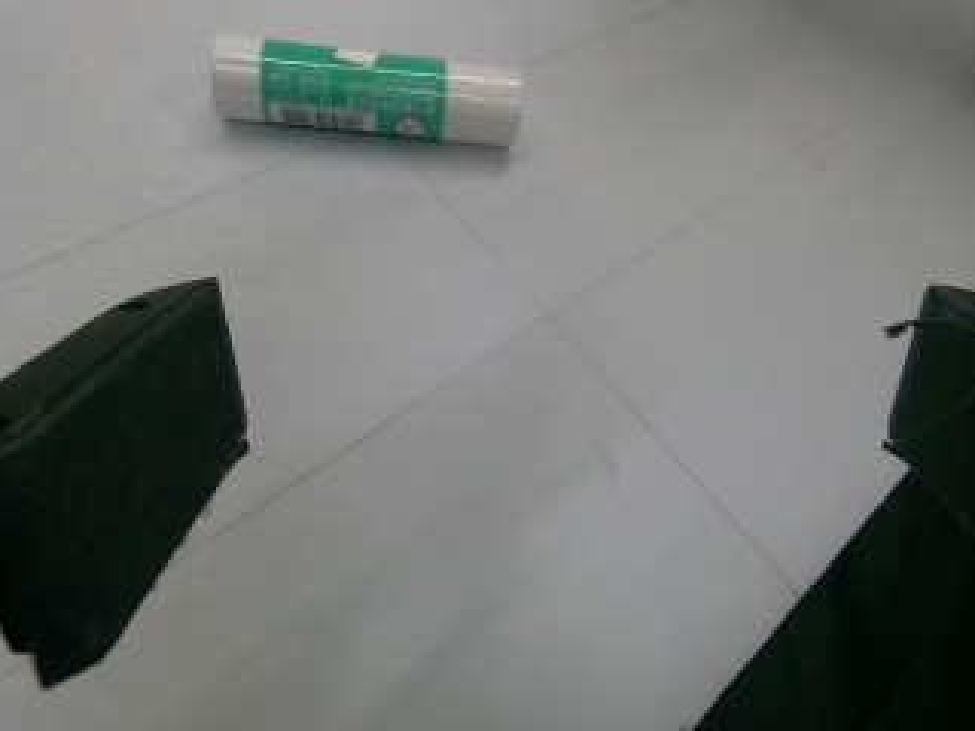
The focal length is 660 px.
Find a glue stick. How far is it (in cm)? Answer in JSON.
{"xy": [324, 86], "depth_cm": 20.2}
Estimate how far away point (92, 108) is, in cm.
20.3
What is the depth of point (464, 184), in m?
0.220
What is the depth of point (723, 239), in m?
0.233
